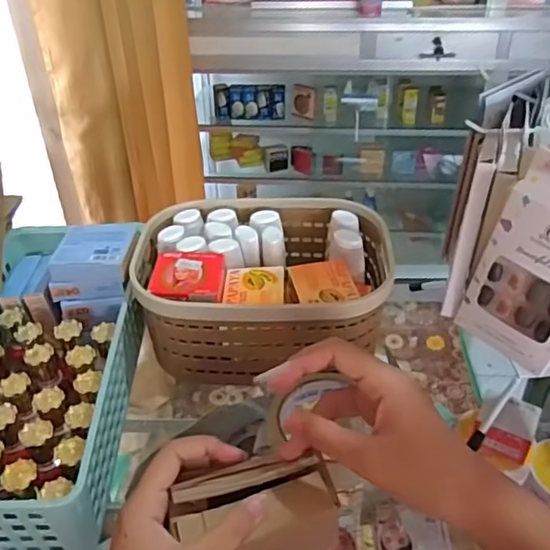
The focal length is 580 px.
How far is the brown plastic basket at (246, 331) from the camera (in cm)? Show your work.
Opposite edges: (129, 290), (391, 290)
True size ≈ 23.5 cm
Size in pixels = 391 - 129 = 262 px
Depth = focal length * true size / size in pixels = 580 * 23.5 / 262 = 52.0 cm
